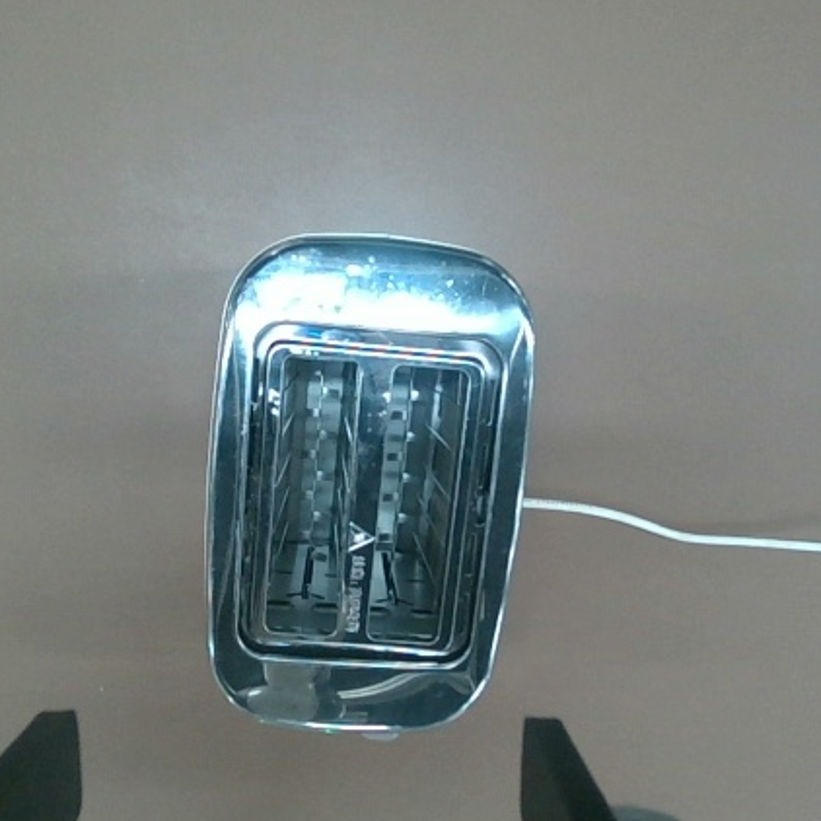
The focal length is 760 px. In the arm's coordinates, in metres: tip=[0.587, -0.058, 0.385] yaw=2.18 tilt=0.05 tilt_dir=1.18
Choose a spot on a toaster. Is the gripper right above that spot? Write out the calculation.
Toaster: at (362, 516)
Spot straight below the gripper: (322, 473)
Offset right in the image ~ 0.020 m
Offset up in the image ~ -0.001 m
Image right, in the arm's axes = (cos(yaw), sin(yaw)) = (cos(2.18), sin(2.18)) = (-0.572, 0.820)
Image up, in the arm's axes = (-sin(yaw), cos(yaw)) = (-0.820, -0.572)
Move = offset right * image right + offset up * image up = 0.020 * (-0.572, 0.820) + (-0.001) * (-0.820, -0.572) = (-0.011, 0.017) m
Goal = tip + move = (0.587, -0.058) + (-0.011, 0.017) = (0.576, -0.041) m
Length of the move = sqrt((-0.011)**2 + 0.017**2) = 0.02025 m
Lined up (within 0.02 m)? 0.02025 >= 0.02, so no
